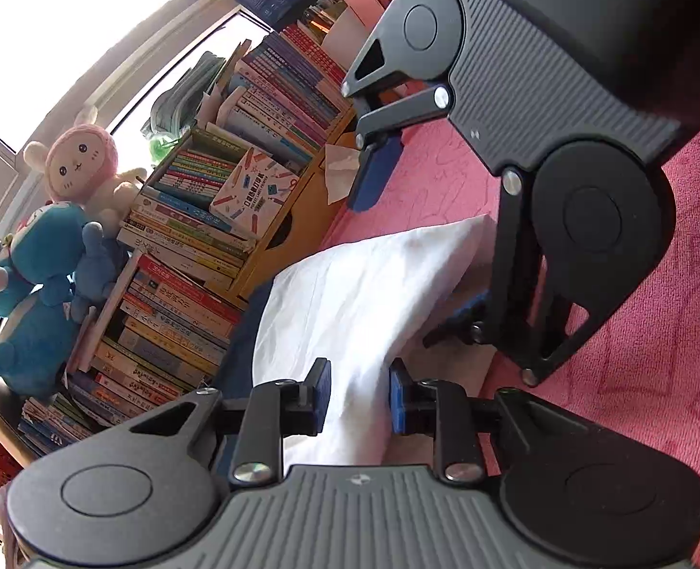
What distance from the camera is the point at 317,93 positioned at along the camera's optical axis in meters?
0.614

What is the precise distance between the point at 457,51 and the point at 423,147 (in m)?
0.360

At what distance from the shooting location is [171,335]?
480 mm

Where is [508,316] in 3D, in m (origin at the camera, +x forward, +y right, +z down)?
(0.113, 0.053, 0.011)

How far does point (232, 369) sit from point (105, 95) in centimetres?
66.7

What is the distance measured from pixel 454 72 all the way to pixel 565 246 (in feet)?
0.224

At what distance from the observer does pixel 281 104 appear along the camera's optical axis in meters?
0.564

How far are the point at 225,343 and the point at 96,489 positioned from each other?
1.628ft

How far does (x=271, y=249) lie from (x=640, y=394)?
484 millimetres

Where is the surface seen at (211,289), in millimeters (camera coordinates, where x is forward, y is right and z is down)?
(484, -196, 8)

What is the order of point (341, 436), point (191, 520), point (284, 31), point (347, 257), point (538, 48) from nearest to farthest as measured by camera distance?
point (191, 520) → point (538, 48) → point (341, 436) → point (347, 257) → point (284, 31)

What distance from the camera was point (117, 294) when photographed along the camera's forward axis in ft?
1.430

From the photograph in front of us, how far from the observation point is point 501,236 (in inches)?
4.14

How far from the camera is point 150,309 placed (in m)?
0.465

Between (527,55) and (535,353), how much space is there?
0.091 m

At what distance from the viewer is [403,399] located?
0.105 metres

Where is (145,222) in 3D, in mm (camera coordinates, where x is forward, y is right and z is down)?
(499, -325, -98)

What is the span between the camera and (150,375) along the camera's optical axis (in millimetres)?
453

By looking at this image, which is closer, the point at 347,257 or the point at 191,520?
the point at 191,520

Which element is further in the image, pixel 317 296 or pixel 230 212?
pixel 230 212

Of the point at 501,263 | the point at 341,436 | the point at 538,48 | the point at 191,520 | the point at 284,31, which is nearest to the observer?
the point at 191,520

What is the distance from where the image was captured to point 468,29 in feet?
0.288

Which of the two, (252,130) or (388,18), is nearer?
(388,18)
